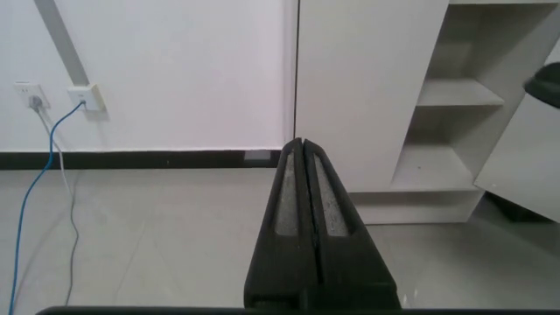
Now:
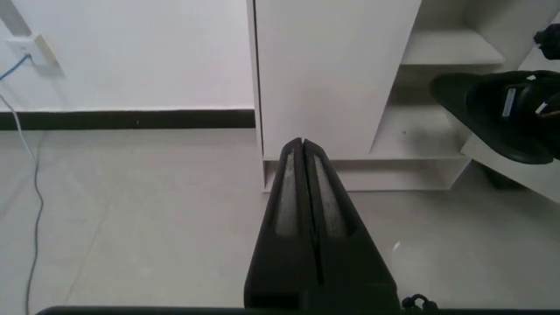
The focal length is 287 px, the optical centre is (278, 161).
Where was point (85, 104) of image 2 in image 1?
[123, 145]
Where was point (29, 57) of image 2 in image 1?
[83, 103]
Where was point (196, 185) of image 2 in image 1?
[225, 220]
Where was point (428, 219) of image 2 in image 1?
[449, 250]
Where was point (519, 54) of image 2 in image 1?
[515, 97]
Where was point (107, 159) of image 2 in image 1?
[139, 195]
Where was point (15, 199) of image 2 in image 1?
[52, 232]
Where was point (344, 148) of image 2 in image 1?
[367, 180]
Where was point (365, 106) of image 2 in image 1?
[387, 141]
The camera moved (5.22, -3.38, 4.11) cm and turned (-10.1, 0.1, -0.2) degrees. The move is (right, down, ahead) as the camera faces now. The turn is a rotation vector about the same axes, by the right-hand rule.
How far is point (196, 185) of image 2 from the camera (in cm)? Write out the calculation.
In image 1: (225, 220)
Lens distortion: small
With the camera's turn undone = (225, 220) rotated by (10.1, -0.1, 0.2) degrees = (225, 168)
Disparity in x = 225 - 196 = 29 px
Pixels from centre = 225 - 278 = -53 px
Depth = (focal length * move right - pixels from centre * move ahead) / disparity = (287 * 5.22 - (-53) * 4.11) / 29 = (1498.14 - (-217.83)) / 29 = 1715.97 / 29 = 59.2 cm
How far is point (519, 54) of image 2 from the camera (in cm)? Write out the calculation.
In image 1: (515, 97)
Lens distortion: too large to triangulate
Depth ~ 37.9 cm
